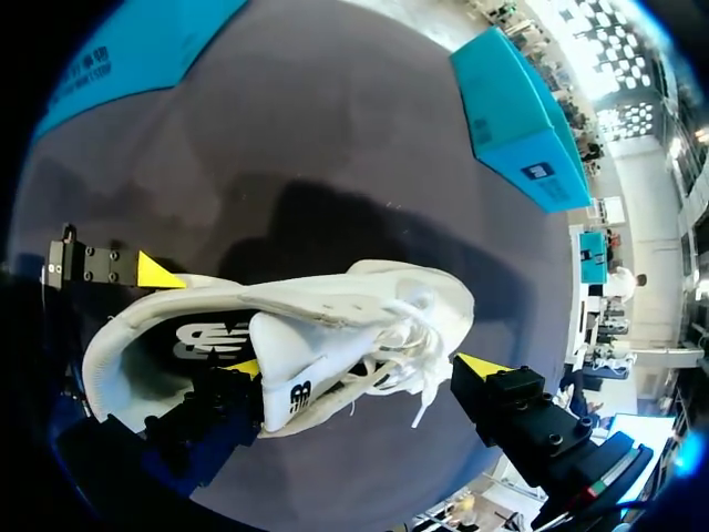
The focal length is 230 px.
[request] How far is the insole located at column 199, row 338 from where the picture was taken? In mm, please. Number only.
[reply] 110
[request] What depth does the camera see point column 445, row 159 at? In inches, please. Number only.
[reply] 10.7
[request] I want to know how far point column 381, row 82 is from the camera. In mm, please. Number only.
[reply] 228
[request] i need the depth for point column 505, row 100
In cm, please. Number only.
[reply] 23.6
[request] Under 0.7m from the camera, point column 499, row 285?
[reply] yes
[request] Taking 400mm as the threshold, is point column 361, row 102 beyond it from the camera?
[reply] no
